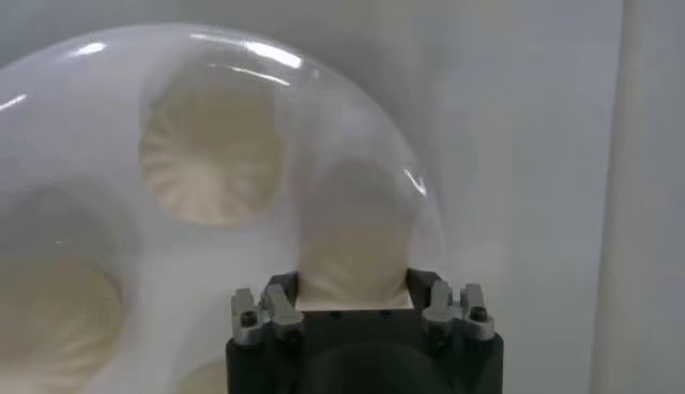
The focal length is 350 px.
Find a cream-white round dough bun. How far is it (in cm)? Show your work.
Position in the image: (210, 149)
Edge pixels: (139, 156), (282, 156)
Size in the image = 282 - 139 = 143 px
Physical size ≈ 8.5 cm
Distance from the camera = focal length * physical size / size in the image = 350 * 8.5 / 143 = 20.8 cm
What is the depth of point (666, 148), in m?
0.309
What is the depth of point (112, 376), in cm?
21.9
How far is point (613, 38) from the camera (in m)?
0.293
